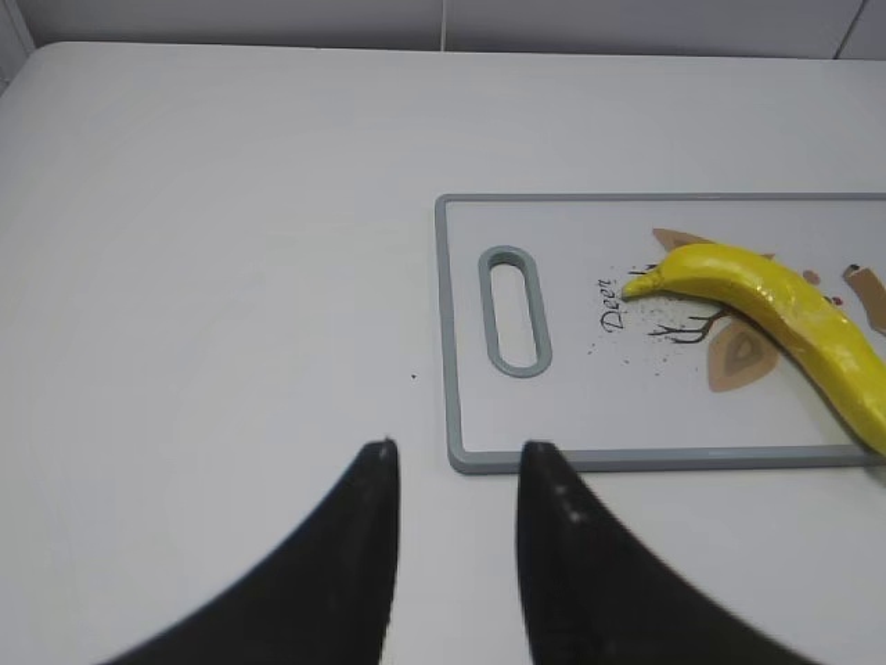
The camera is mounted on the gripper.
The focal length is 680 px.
Before grasping the banana, does the gripper need to go left?
No
What's the approach-axis offset to the banana from the fingertips? Round it.
31 centimeters
